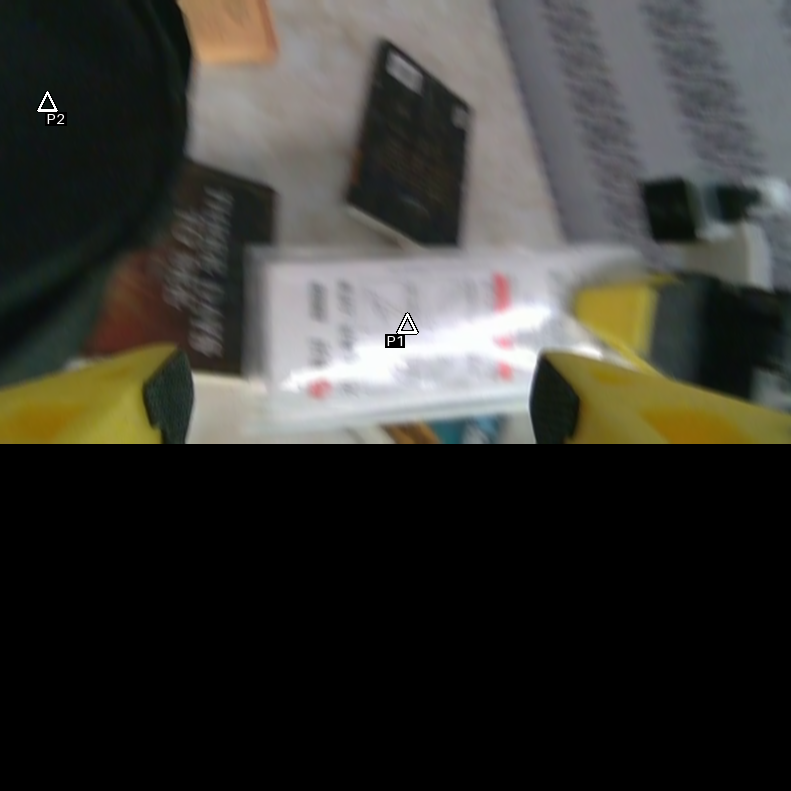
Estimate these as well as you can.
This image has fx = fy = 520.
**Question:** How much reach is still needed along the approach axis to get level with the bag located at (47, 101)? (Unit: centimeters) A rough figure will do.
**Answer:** 15

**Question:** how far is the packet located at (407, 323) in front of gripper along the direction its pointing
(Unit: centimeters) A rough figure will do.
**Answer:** 13

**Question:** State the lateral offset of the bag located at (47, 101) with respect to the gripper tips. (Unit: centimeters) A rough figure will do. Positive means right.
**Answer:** -14

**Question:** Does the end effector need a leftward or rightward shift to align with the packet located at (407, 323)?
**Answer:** right

